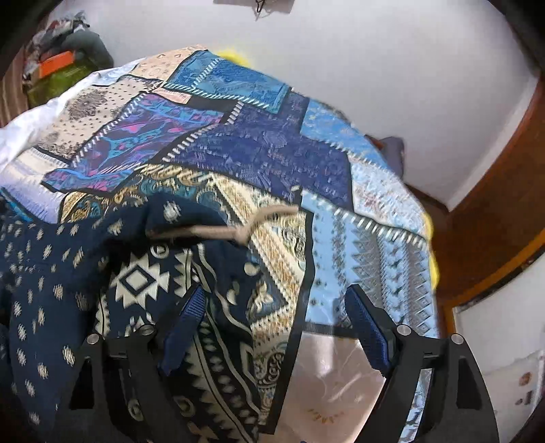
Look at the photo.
| the surface at [369, 251] ↔ the white wall at [374, 68] distance | 47in |
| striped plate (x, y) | striped plate not visible |
| beige drawstring in view | YES |
